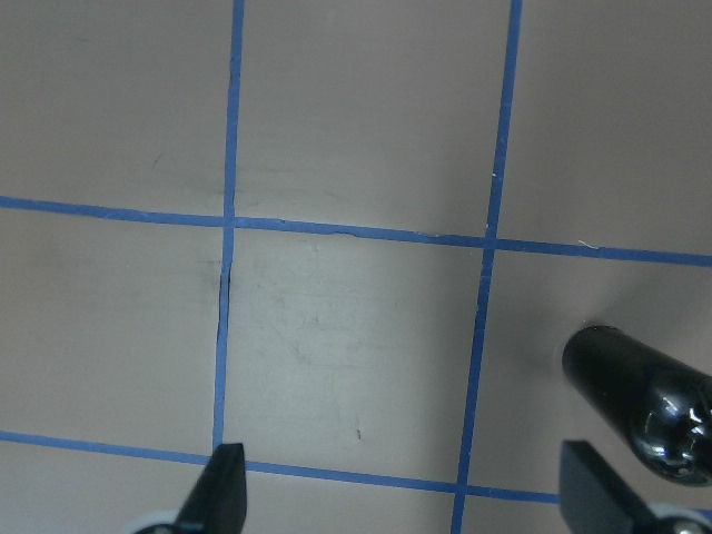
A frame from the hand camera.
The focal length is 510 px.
Is the spot at (170, 364) at less than 10 inches from the camera?
No.
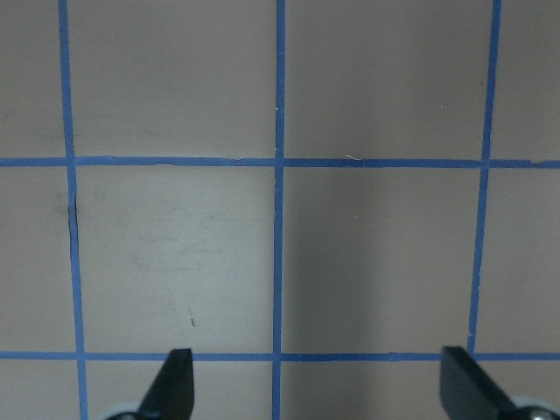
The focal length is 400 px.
Is the spot at (388, 25) at less than 30 inches from the camera?
Yes.
